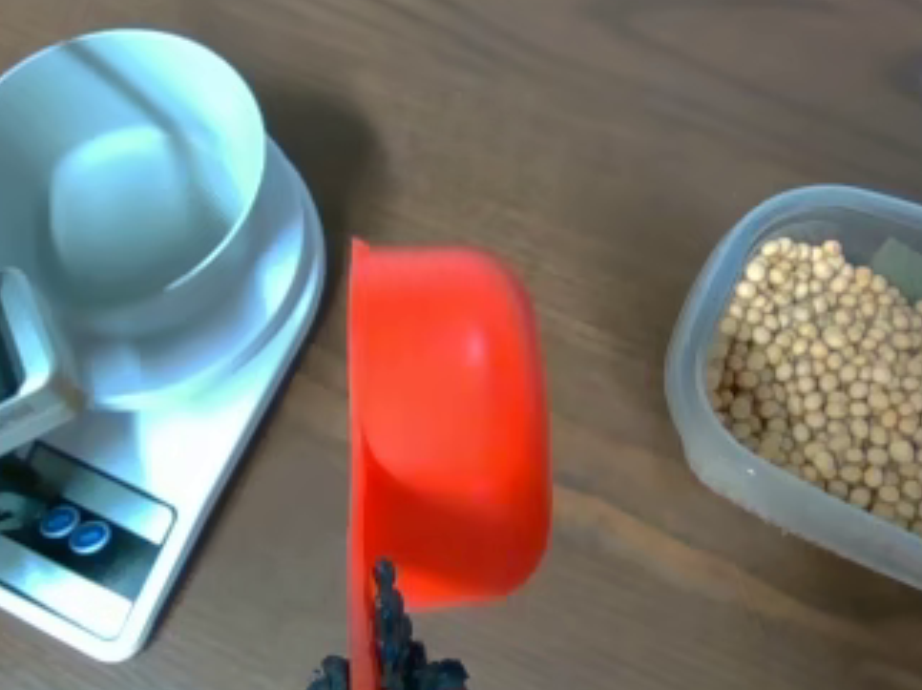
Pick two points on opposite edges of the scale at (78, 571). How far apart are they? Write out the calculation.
Real span ≈ 19.7 cm
Edge pixels: (27, 622), (311, 202)
Span in the image = √((311 − 27)² + (622 − 202)²) = 507 px
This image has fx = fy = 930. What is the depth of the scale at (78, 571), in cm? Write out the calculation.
Depth = focal length × real span / span in the image = 930 × 19.7 / 507 = 36.1 cm
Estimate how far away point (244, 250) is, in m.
0.339
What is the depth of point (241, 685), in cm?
34.8
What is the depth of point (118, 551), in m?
0.351
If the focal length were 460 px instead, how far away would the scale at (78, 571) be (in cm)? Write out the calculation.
Depth = focal length × real span / span in the image = 460 × 19.7 / 507 = 17.9 cm
